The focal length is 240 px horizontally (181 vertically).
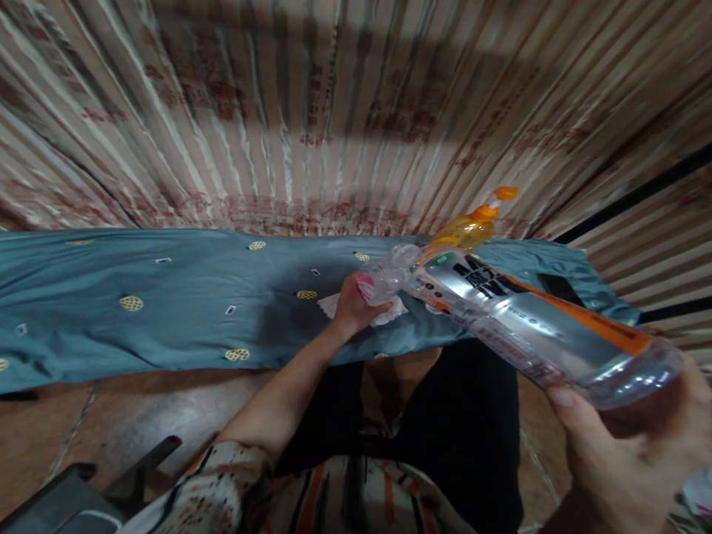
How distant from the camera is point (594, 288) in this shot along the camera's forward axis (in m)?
0.649

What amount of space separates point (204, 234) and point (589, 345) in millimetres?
637

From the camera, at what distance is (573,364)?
157mm

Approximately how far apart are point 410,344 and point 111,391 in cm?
87.3

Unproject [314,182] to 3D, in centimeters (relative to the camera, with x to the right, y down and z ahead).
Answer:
(-17.2, -45.6, 98.5)

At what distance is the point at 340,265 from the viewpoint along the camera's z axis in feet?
1.790

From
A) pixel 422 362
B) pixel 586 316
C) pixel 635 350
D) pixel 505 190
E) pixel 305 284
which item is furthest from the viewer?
pixel 422 362

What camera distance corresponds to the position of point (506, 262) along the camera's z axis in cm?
63.3

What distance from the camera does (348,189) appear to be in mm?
1037

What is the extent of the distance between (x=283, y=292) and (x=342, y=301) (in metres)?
0.146

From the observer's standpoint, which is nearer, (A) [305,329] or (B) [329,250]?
(A) [305,329]

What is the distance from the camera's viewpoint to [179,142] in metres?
0.767

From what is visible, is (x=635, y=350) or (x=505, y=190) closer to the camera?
(x=635, y=350)

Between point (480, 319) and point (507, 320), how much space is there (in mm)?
20

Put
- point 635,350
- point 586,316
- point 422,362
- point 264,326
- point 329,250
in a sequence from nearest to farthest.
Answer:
point 635,350
point 586,316
point 264,326
point 329,250
point 422,362

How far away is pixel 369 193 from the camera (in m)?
1.043

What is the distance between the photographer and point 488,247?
65.6cm

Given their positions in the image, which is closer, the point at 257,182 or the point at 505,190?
the point at 505,190

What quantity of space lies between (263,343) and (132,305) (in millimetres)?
241

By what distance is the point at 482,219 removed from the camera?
1.332ft

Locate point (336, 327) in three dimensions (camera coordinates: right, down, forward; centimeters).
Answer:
(-2.9, 12.0, 34.9)

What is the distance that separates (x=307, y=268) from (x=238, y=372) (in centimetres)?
58.3

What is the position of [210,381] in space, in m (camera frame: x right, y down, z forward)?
(-0.448, 0.468, 0.700)
